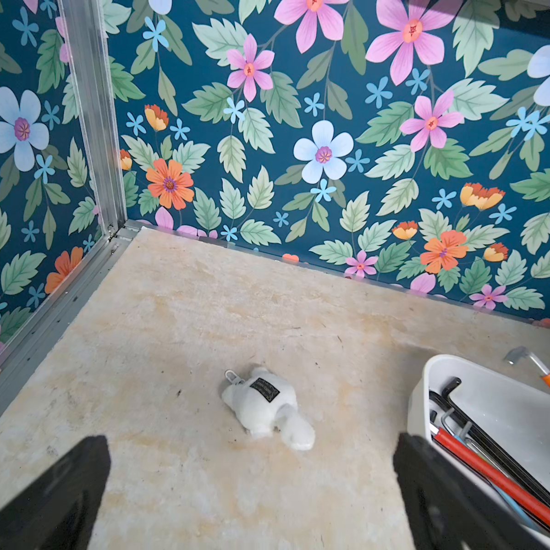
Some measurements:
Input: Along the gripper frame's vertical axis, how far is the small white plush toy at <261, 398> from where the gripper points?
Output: down 165mm
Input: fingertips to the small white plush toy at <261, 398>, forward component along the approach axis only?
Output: 172mm
